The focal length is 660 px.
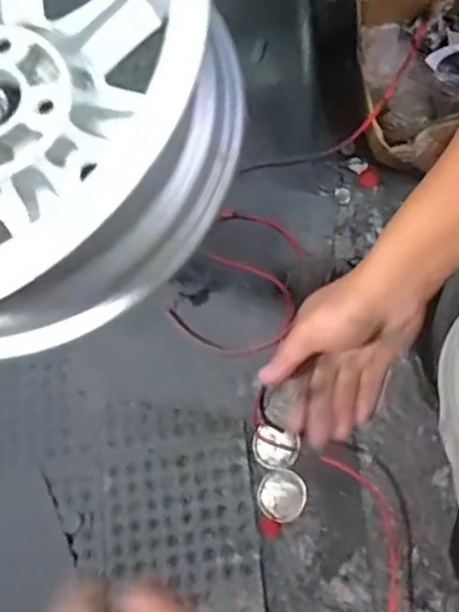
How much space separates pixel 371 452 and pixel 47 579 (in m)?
0.76

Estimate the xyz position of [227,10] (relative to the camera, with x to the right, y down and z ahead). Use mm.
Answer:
(-9, -857, 1811)

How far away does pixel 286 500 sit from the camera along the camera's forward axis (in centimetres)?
145.2

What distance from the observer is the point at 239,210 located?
1.52 m

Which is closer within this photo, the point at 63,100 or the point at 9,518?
the point at 63,100

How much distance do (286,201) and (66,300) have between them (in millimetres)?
1046

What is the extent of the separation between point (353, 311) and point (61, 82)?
30.7 cm

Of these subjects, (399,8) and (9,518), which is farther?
(9,518)

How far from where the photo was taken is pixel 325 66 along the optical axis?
4.978 feet

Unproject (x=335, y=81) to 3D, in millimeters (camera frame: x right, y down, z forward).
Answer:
(258, -553, 1534)

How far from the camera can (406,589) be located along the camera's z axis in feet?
4.54

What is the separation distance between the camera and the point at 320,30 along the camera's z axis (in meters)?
1.48

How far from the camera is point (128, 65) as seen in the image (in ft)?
1.82

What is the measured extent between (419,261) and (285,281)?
91.2 centimetres

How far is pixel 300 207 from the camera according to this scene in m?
1.52

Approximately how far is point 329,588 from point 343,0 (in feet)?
4.22

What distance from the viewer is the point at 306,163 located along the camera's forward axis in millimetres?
1535

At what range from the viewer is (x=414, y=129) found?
4.633 feet

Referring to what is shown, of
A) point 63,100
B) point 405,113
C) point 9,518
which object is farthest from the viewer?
point 9,518

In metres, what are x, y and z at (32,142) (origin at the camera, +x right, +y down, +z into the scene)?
(-0.157, -0.136, 0.547)

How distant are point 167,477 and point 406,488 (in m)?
0.51

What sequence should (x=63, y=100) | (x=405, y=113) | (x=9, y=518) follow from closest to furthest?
1. (x=63, y=100)
2. (x=405, y=113)
3. (x=9, y=518)
